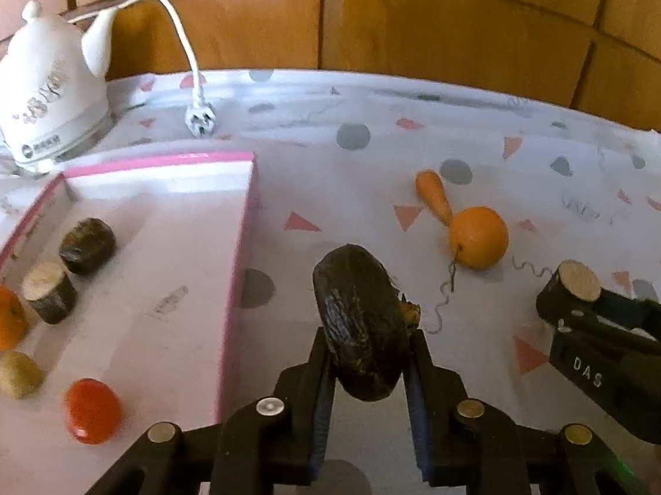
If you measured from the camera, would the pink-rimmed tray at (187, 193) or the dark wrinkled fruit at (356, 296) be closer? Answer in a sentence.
Between the pink-rimmed tray at (187, 193) and the dark wrinkled fruit at (356, 296), the one that comes first in depth is the dark wrinkled fruit.
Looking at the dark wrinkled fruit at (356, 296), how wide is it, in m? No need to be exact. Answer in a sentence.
Side to side, the width of the dark wrinkled fruit at (356, 296) is about 0.02 m.
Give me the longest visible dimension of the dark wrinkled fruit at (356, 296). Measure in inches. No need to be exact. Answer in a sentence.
At full length, the dark wrinkled fruit at (356, 296) measures close to 2 in.
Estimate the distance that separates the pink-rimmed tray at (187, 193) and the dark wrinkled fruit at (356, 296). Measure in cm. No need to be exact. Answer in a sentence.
Taking depth into account, the pink-rimmed tray at (187, 193) and the dark wrinkled fruit at (356, 296) are 21 cm apart.
